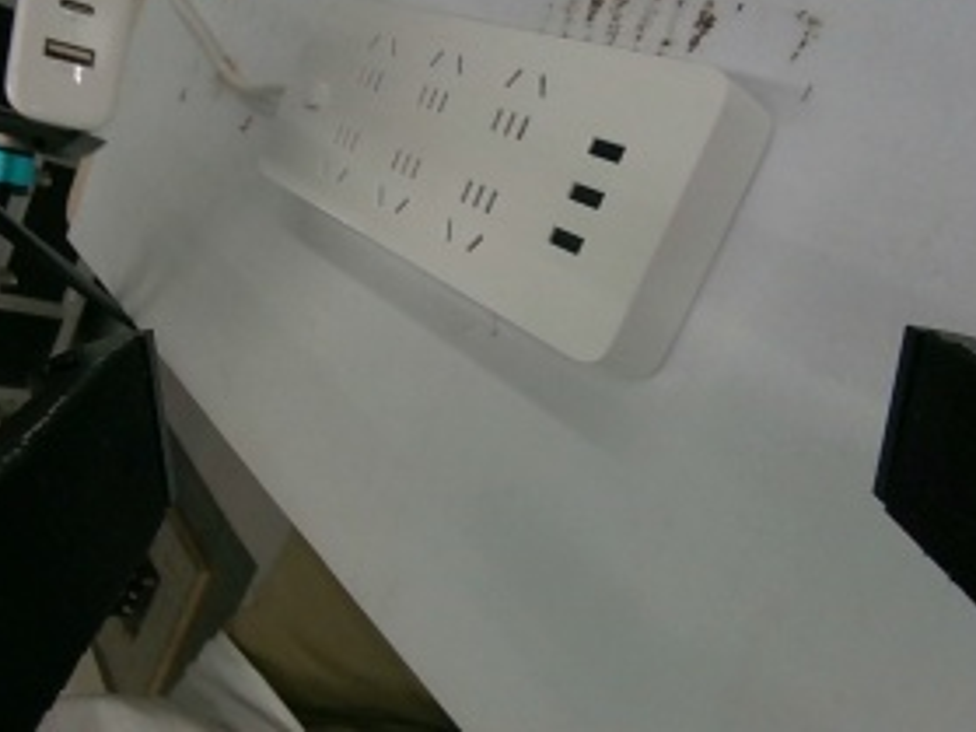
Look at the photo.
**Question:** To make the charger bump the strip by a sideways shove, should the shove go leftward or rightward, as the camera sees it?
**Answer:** Rightward

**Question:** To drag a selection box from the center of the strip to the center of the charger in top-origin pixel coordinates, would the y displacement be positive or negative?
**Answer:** Negative

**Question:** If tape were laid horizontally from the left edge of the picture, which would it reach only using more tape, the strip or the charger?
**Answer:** The strip

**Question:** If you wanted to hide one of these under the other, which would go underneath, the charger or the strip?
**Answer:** The charger

